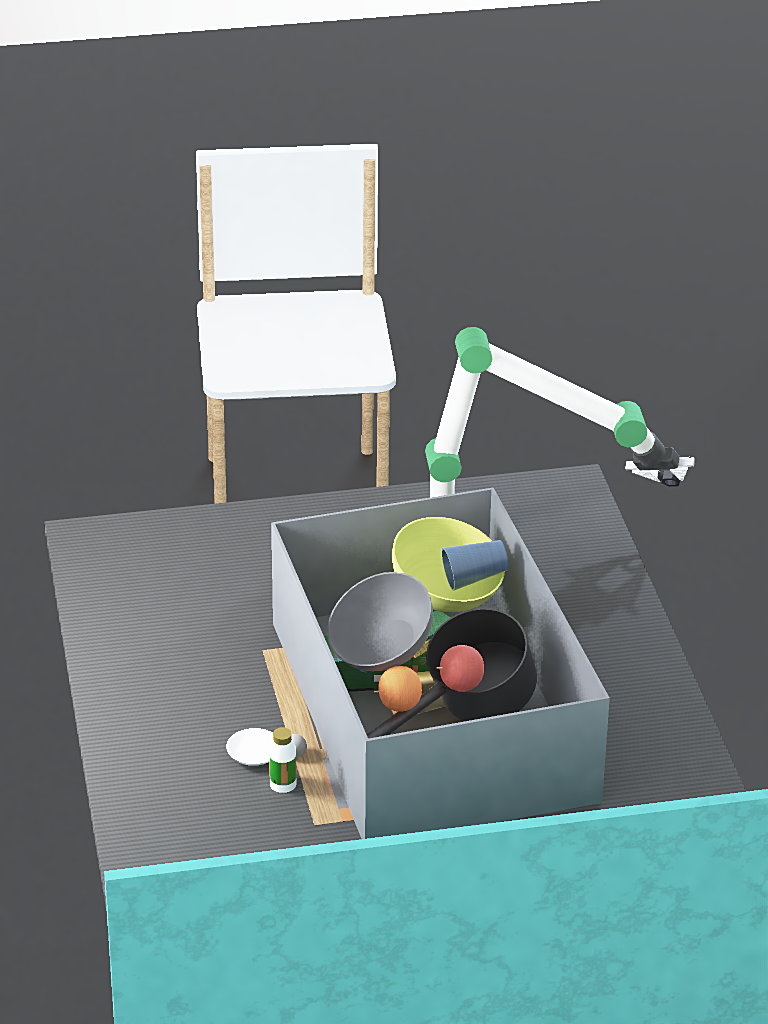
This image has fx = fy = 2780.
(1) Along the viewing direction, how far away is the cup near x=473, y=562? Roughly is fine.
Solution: approximately 4.7 meters
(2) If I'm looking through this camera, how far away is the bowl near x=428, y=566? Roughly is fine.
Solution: approximately 4.8 meters
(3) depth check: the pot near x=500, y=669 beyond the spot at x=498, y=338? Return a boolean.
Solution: false
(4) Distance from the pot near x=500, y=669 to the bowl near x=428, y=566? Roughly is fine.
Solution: approximately 0.3 meters
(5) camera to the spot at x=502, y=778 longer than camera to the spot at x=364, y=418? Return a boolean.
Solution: false
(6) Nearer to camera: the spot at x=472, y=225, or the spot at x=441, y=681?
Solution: the spot at x=441, y=681
